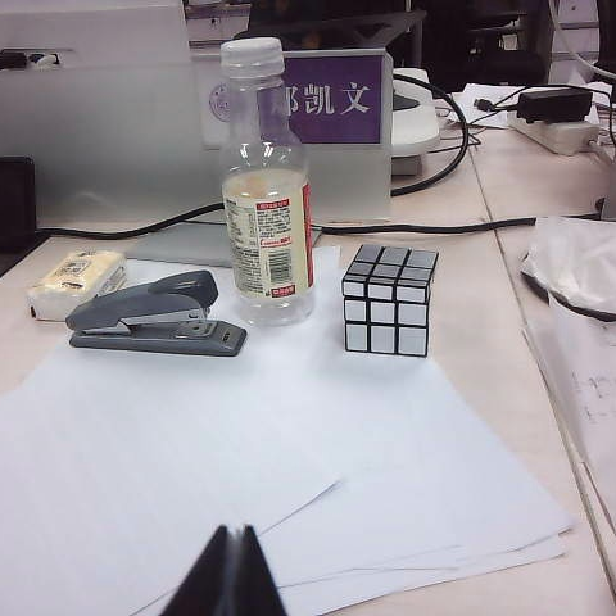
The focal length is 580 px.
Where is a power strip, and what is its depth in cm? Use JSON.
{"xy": [565, 137], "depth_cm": 75.0}
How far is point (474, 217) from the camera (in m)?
0.609
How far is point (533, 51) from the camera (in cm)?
325.7
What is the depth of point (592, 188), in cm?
65.6
